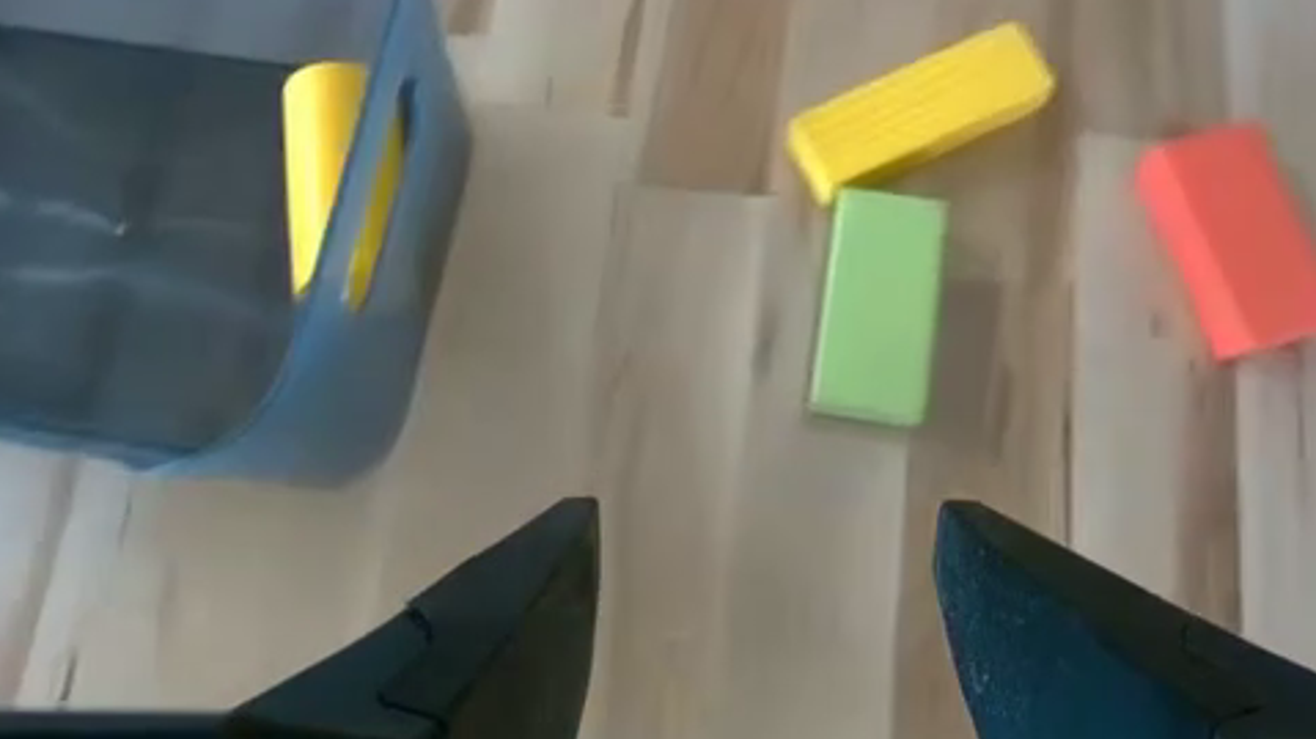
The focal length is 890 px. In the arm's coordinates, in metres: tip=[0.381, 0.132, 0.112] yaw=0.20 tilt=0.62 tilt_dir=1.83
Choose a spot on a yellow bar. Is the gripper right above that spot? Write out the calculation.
Yellow bar: at (921, 111)
Where the gripper would land: (765, 591)
Error right in the image ≈ 0.045 m
Error up in the image ≈ 0.128 m
Image right, in the arm's axes = (cos(yaw), sin(yaw)) = (cos(0.20), sin(0.20)) = (0.980, 0.199)
Image up, in the arm's axes = (-sin(yaw), cos(yaw)) = (-0.199, 0.980)
Move = error right * image right + error up * image up = 0.045 * (0.980, 0.199) + 0.128 * (-0.199, 0.980) = (0.019, 0.134) m
Goal = tip + move = (0.381, 0.132) + (0.019, 0.134) = (0.400, 0.266) m
Length of the move = sqrt(0.019^2 + 0.134^2) = 0.135 m
Lined up (within 0.02 m)? 0.135 >= 0.02, so no
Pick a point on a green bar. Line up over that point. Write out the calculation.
Green bar: at (877, 303)
Where the gripper would land: (765, 591)
Error right in the image ≈ 0.030 m
Error up in the image ≈ 0.072 m
Image right, in the arm's axes = (cos(yaw), sin(yaw)) = (cos(0.20), sin(0.20)) = (0.980, 0.199)
Image up, in the arm's axes = (-sin(yaw), cos(yaw)) = (-0.199, 0.980)
Move = error right * image right + error up * image up = 0.030 * (0.980, 0.199) + 0.072 * (-0.199, 0.980) = (0.015, 0.077) m
Goal = tip + move = (0.381, 0.132) + (0.015, 0.077) = (0.396, 0.209) m
Length of the move = sqrt(0.015^2 + 0.077^2) = 0.078 m
Lined up already (within 0.02 m)? 0.078 >= 0.02, so no
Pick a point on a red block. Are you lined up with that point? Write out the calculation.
Red block: at (1240, 237)
Where the gripper would land: (765, 591)
Error right in the image ≈ 0.128 m
Error up in the image ≈ 0.090 m
Image right, in the arm's axes = (cos(yaw), sin(yaw)) = (cos(0.20), sin(0.20)) = (0.980, 0.199)
Image up, in the arm's axes = (-sin(yaw), cos(yaw)) = (-0.199, 0.980)
Move = error right * image right + error up * image up = 0.128 * (0.980, 0.199) + 0.090 * (-0.199, 0.980) = (0.108, 0.114) m
Goal = tip + move = (0.381, 0.132) + (0.108, 0.114) = (0.489, 0.246) m
Length of the move = sqrt(0.108^2 + 0.114^2) = 0.157 m
Lined up (within 0.02 m)? 0.157 >= 0.02, so no
